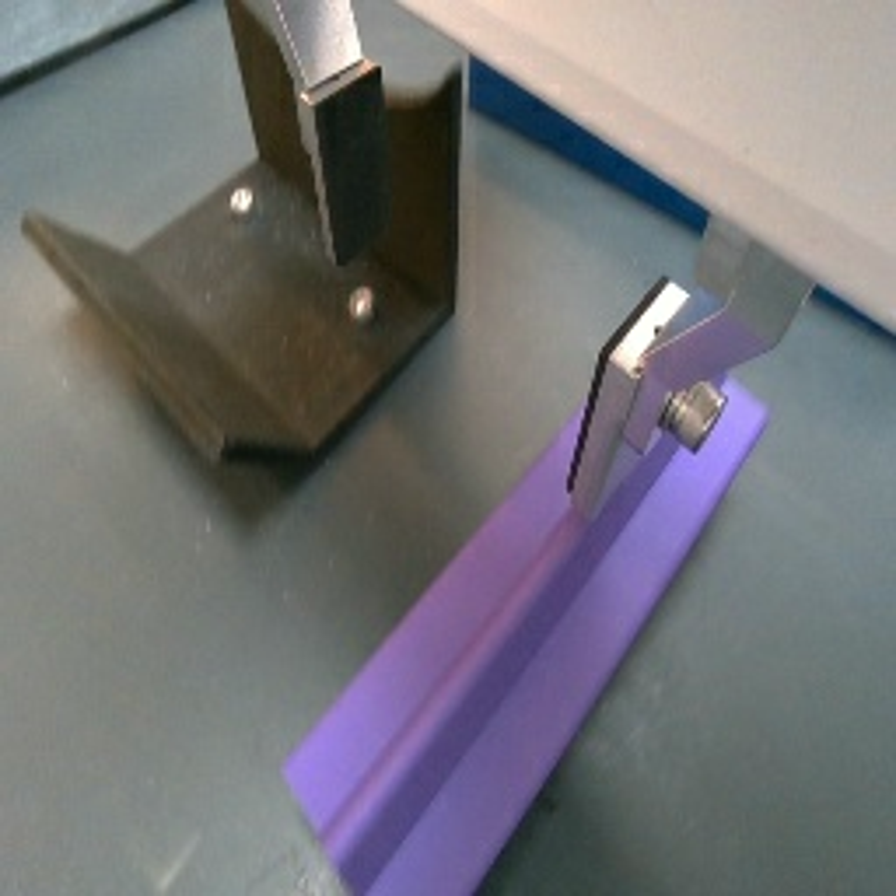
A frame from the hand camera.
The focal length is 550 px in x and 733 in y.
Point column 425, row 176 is 1.8 inches above the table.
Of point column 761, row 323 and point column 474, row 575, point column 474, row 575 is lower.
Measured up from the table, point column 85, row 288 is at 1.5 inches.
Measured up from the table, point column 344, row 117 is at 3.2 inches.
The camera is 6.1 inches above the table.
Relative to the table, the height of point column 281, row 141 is 0.9 inches.
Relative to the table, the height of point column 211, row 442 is 1.4 inches.
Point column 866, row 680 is 0.0 inches above the table.
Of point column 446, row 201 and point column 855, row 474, point column 855, row 474 is lower.
